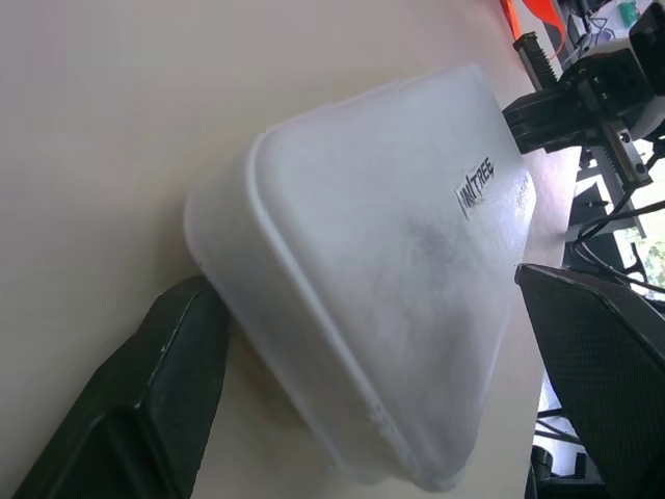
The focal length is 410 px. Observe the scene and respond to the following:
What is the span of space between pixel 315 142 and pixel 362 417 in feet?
0.180

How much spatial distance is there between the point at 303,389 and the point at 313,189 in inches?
1.61

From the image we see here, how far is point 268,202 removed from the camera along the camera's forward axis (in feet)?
0.237

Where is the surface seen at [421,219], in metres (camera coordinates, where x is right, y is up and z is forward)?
(0.023, 0.008, 0.107)

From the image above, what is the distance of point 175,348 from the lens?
65 mm

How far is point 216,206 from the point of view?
0.077 metres

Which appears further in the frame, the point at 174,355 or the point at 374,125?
the point at 374,125

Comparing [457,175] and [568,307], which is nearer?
[568,307]

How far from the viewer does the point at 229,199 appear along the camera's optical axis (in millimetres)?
75

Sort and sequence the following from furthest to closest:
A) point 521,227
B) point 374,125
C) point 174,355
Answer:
point 521,227 → point 374,125 → point 174,355

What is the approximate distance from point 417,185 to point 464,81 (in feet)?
0.274

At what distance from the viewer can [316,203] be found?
7.9cm

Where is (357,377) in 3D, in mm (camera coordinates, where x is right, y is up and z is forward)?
(5, -23, 75)

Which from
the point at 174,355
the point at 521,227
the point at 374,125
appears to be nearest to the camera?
the point at 174,355

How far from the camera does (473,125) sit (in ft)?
0.520

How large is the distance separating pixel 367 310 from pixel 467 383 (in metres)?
0.039

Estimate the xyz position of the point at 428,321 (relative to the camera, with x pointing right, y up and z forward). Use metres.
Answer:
(0.022, -0.016, 0.094)

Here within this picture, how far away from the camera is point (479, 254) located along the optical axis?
129 mm

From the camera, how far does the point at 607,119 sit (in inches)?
8.90

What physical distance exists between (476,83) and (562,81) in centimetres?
9.9

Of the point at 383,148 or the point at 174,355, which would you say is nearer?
the point at 174,355

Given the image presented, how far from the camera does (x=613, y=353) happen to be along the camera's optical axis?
0.218ft
